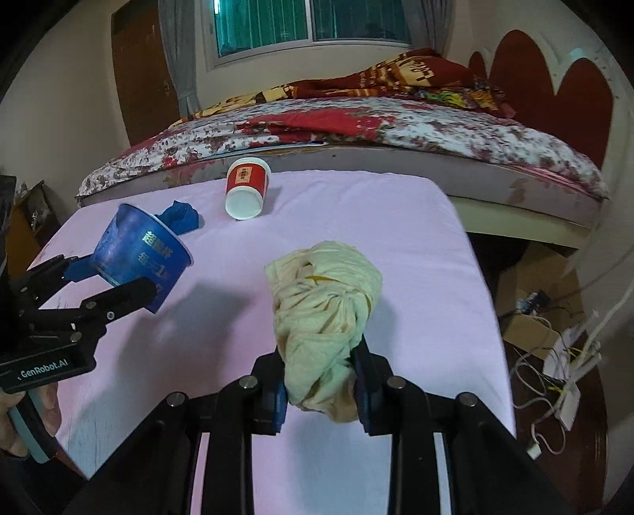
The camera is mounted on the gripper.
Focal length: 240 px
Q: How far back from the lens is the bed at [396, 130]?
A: 40.7 centimeters
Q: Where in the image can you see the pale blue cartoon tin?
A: no pale blue cartoon tin visible
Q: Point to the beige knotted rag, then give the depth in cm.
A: [322, 317], 8.5 centimeters
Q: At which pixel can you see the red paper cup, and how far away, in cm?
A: [246, 189], 29.1 centimeters
